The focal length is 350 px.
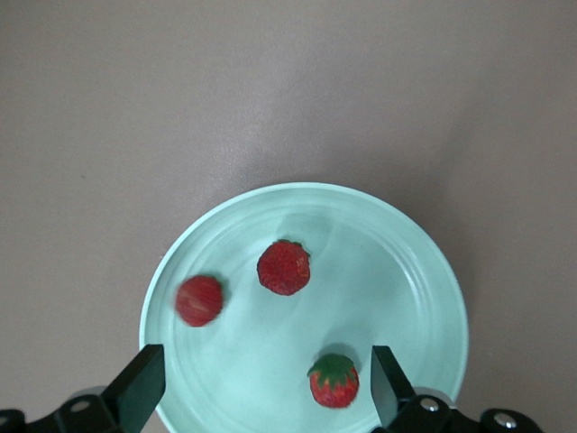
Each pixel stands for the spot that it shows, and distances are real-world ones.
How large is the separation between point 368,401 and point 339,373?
0.043m

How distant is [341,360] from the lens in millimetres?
223

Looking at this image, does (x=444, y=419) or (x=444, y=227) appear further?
(x=444, y=227)

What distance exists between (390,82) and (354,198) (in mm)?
80

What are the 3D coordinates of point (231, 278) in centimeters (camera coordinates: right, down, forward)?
(-3.9, 3.8, 22.7)

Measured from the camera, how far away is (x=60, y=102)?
0.223 m

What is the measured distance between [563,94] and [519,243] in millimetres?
98

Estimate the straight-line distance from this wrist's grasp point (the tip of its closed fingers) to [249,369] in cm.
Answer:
7.9

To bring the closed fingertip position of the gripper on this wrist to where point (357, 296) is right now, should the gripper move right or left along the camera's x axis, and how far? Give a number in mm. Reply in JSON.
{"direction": "right", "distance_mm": 53}

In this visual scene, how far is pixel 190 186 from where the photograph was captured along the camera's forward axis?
228 mm

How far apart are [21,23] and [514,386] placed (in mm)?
402

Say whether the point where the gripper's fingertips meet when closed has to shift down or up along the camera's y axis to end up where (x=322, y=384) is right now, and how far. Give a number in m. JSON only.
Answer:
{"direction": "down", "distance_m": 0.036}

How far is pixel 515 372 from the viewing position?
23.8cm

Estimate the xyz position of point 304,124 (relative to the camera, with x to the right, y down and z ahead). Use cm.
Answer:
(0.8, -6.2, 22.3)

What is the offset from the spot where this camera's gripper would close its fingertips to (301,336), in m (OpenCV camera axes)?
(0.017, 0.014, 0.067)

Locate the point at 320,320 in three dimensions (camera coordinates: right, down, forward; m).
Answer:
(0.019, 0.066, 0.230)

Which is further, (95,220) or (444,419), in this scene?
(95,220)

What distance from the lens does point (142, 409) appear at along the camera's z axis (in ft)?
0.420

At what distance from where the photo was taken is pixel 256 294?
229mm

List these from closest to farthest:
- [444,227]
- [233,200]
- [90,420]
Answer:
1. [90,420]
2. [233,200]
3. [444,227]

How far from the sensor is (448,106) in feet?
0.726

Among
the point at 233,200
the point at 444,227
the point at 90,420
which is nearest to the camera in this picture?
the point at 90,420

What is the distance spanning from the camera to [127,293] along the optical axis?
23.5 centimetres

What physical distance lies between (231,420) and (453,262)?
0.591 ft

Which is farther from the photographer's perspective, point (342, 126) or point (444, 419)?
point (342, 126)

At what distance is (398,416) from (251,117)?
0.182 metres

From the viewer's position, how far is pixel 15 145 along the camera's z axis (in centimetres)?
22.6
